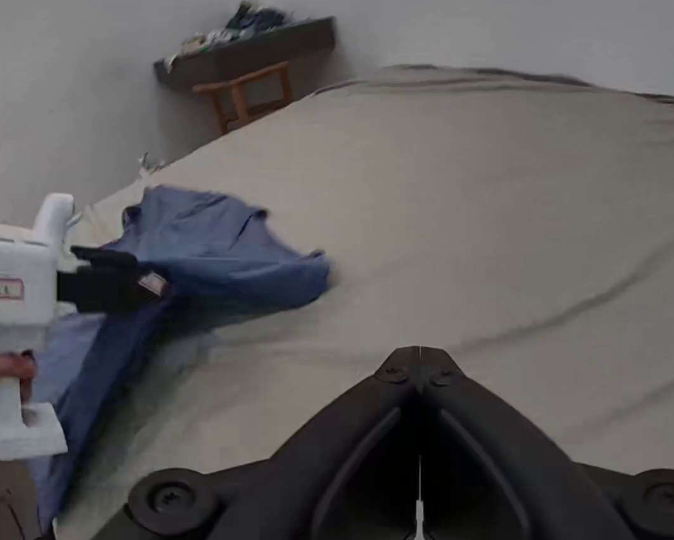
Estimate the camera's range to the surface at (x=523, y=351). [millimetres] 321
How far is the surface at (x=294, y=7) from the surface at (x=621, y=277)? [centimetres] 190.3
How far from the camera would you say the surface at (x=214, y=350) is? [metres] 0.423
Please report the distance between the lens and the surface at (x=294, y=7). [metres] 1.530
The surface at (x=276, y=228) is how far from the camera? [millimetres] 595
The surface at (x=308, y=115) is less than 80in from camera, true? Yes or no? Yes
